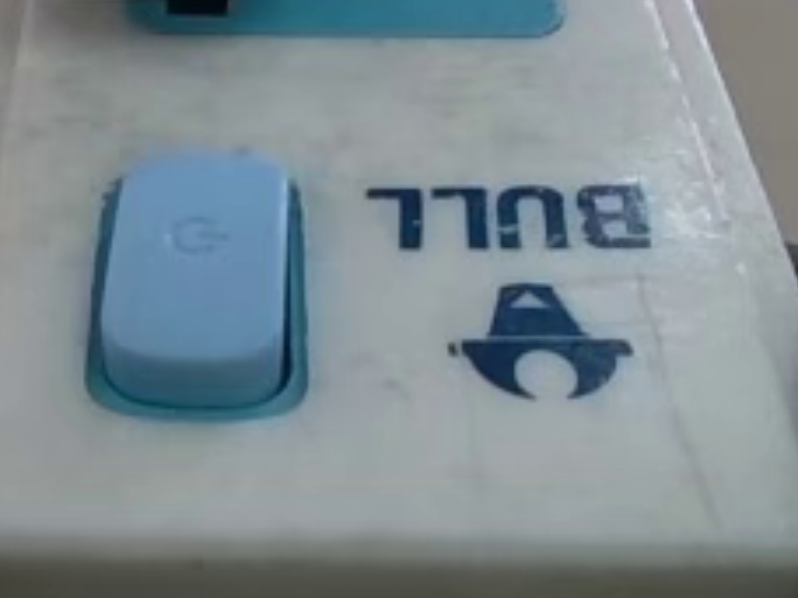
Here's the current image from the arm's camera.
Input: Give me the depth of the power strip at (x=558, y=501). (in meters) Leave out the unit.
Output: 0.075
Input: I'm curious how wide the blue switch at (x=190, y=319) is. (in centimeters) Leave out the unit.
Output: 1.1
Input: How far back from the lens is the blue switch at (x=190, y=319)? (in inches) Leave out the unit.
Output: 3.1
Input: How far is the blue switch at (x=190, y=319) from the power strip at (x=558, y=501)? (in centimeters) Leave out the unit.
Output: 2.3
